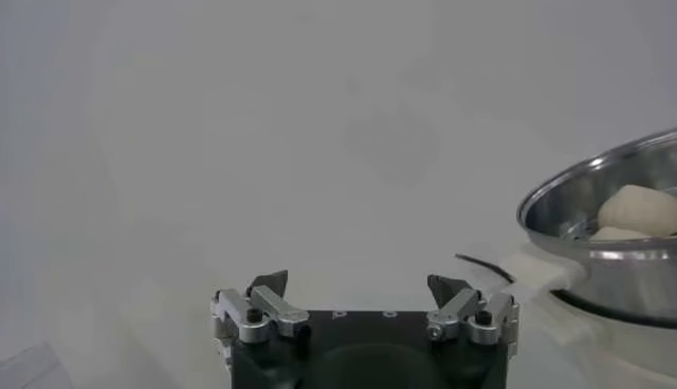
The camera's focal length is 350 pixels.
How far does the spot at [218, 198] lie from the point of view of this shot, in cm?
62.3 cm
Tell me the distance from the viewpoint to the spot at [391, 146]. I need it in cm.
63.5 cm
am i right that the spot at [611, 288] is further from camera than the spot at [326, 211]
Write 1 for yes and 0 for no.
0
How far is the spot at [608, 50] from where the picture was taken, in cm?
63.8 cm
